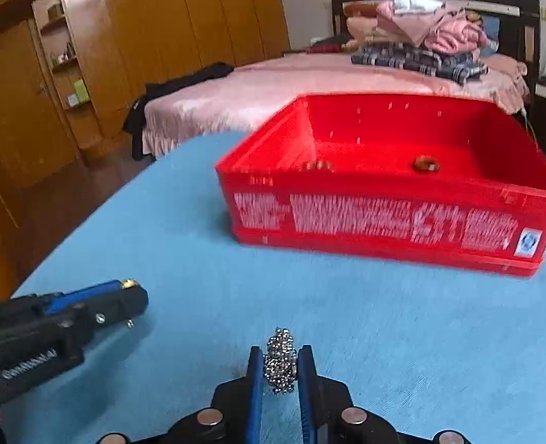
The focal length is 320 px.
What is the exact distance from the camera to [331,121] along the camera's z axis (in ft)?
1.293

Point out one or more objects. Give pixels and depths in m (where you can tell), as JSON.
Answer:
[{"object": "silver bead bracelet", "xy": [279, 361]}, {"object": "wardrobe", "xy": [114, 24], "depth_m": 2.320}, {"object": "ring", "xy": [426, 163]}, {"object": "box", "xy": [388, 221], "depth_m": 0.193}]

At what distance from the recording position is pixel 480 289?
17.2cm

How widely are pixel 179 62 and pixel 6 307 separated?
331.1 cm

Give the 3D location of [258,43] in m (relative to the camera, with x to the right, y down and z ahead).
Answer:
(-0.175, -2.066, 3.239)

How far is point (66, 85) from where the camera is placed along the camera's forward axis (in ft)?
8.029

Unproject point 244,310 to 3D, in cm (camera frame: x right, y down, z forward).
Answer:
(-1.9, 5.7, 20.0)

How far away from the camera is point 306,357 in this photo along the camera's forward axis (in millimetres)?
102

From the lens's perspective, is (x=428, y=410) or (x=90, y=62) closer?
(x=428, y=410)

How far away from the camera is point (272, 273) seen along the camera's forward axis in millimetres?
223

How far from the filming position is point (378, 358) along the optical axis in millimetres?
151

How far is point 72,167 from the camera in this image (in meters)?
2.959

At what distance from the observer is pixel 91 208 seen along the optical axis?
74.33 inches

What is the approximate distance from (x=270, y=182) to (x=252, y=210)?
0.102 feet

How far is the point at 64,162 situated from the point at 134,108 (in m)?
1.860

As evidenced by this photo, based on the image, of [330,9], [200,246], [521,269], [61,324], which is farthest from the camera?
[330,9]

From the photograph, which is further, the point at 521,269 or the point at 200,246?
the point at 200,246

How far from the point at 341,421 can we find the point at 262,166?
0.258 m
